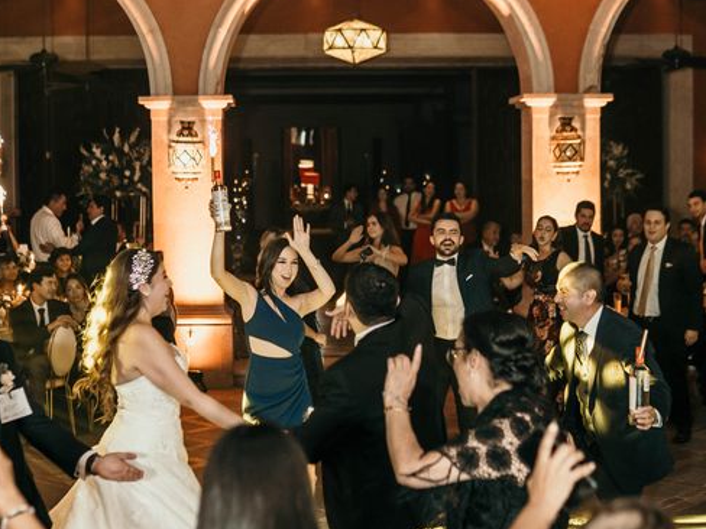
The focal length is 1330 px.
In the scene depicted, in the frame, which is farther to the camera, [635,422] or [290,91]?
[290,91]

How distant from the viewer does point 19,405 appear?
14.0ft

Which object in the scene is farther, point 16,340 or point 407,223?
point 407,223

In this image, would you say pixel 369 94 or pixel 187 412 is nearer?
pixel 187 412

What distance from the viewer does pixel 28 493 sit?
423cm

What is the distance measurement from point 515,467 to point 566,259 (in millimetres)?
5735

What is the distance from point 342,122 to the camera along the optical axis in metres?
21.4

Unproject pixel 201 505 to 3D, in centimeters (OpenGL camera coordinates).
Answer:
(-24, -39, -215)

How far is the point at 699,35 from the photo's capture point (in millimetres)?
16500

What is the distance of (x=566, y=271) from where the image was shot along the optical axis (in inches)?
206

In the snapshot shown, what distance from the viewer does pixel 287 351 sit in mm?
6117

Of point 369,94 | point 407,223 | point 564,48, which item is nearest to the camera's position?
point 564,48

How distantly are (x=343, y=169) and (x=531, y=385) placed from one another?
17957mm

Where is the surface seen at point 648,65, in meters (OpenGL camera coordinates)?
(3.61, 2.43, -16.28)

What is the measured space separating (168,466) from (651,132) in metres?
12.7

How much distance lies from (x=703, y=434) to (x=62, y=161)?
994 centimetres

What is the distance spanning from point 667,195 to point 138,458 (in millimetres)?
12616

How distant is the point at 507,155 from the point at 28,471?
12836mm

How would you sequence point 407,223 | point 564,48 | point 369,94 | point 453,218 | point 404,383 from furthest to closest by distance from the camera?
1. point 369,94
2. point 407,223
3. point 564,48
4. point 453,218
5. point 404,383

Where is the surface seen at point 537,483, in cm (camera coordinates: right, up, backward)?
(36, -43, -260)

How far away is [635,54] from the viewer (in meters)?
16.3

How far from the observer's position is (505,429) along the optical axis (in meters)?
3.48

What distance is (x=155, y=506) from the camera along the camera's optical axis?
4.74 metres
